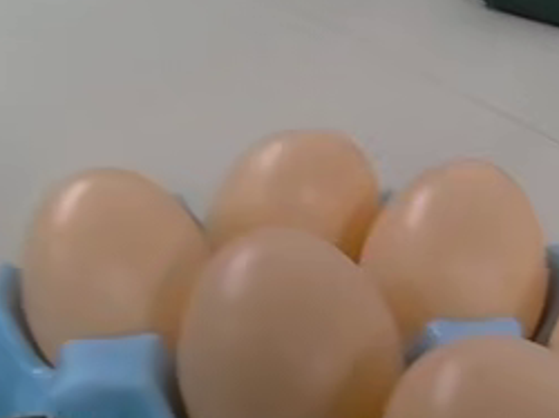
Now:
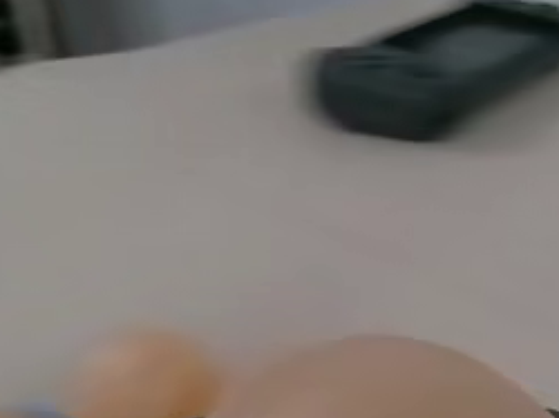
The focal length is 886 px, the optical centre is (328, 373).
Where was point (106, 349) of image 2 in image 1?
[267, 149]
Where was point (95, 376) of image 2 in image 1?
[253, 174]
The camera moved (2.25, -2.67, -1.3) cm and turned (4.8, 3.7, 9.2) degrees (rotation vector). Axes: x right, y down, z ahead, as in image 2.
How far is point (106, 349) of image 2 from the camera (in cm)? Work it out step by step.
Match in image 1: (267, 149)
Lens distortion: small
With the camera's turn undone = (267, 149) rotated by (-4.8, -3.7, -9.2) degrees = (182, 242)
Disparity in y = 242 - 349 = -107 px
Pixels from centre = 242 - 373 = -131 px
Depth = (focal length · move down - pixels from centre · move ahead) / disparity = (886 · (-2.67) - (-131) · (-1.3)) / (-107) = (-2365.62 - 170.3) / (-107) = -2535.92 / (-107) = 23.7 cm
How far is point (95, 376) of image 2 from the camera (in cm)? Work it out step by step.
Match in image 1: (253, 174)
Lens distortion: small
With the camera's turn undone = (253, 174) rotated by (-4.8, -3.7, -9.2) degrees = (172, 268)
Disparity in y = 268 - 376 = -108 px
Pixels from centre = 268 - 373 = -105 px
Depth = (focal length · move down - pixels from centre · move ahead) / disparity = (886 · (-2.67) - (-105) · (-1.3)) / (-108) = (-2365.62 - 136.5) / (-108) = -2502.12 / (-108) = 23.2 cm
